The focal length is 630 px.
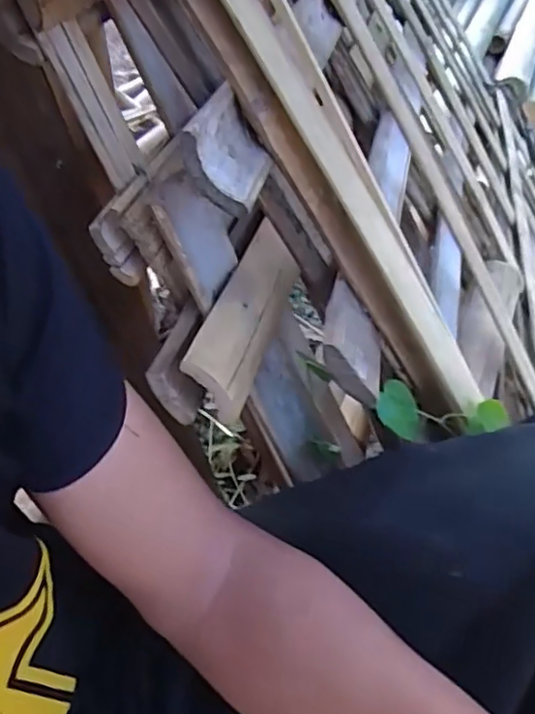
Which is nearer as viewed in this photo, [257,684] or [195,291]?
[257,684]

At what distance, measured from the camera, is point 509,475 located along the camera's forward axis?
0.321m

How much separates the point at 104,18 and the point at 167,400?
262 mm

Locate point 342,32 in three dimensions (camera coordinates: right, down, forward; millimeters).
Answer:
(74, -320, 608)

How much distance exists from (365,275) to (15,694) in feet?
0.939

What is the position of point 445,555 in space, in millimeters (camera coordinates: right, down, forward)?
(90, 100, 328)

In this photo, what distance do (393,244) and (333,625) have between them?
208mm

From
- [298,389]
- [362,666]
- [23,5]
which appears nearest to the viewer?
[362,666]

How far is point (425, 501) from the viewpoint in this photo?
34.9cm

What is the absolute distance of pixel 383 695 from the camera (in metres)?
0.279

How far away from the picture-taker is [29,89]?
0.423 meters

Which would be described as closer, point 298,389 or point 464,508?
point 464,508

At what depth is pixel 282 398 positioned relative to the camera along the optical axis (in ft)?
1.481

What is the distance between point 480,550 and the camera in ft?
1.043

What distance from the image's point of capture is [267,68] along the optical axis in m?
0.325

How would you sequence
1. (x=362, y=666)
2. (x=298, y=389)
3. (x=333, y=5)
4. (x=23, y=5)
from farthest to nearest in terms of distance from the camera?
(x=333, y=5), (x=298, y=389), (x=23, y=5), (x=362, y=666)

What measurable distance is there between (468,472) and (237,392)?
13.1 cm

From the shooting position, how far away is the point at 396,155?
580mm

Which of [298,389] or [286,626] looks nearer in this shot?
[286,626]

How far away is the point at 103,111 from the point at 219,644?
0.299m

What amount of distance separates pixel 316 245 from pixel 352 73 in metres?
0.322

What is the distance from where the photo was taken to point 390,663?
0.945ft

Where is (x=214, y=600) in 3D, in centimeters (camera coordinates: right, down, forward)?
(-2.6, 11.9, 31.5)
